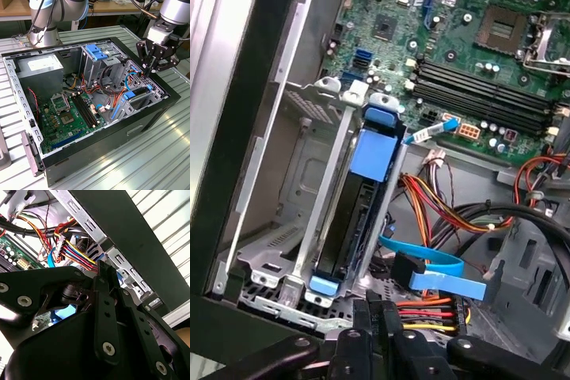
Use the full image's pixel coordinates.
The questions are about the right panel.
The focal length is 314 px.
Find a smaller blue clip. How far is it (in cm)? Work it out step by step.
Position in the image: (321, 283)
Endpoints: (310, 282), (336, 290)
Size in the image = √((336 - 310)² + (290 - 282)²) = 27 px
Real size ≈ 1.6 cm
Distance from the camera = focal length × real size / size in the image = 314 × 1.6 / 27 = 18.6 cm
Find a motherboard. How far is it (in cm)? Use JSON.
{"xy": [476, 63], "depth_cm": 30.8}
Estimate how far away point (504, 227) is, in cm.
28.0
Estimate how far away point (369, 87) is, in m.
0.315
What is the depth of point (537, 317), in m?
0.250
